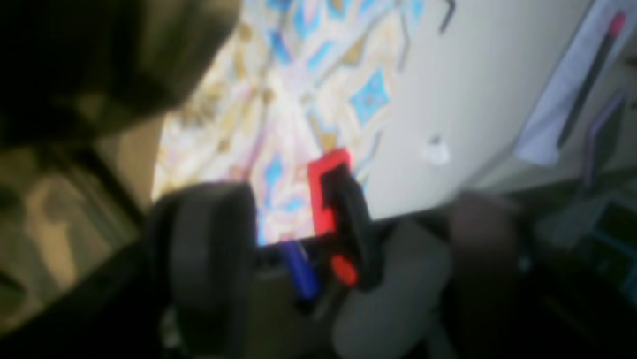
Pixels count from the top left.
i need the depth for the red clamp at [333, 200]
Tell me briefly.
Close to 28.6 centimetres.
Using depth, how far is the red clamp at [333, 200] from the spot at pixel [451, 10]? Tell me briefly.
Around 13.7 centimetres, point to point.
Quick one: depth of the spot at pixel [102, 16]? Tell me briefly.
Around 17.6 centimetres.
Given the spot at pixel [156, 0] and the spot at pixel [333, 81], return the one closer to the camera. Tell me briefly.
Looks like the spot at pixel [156, 0].
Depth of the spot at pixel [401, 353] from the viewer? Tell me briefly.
120.9 centimetres, roughly.
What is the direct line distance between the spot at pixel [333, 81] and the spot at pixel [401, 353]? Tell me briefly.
Roughly 108.9 centimetres.
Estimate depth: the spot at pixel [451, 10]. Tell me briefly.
Looks like 30.5 centimetres.
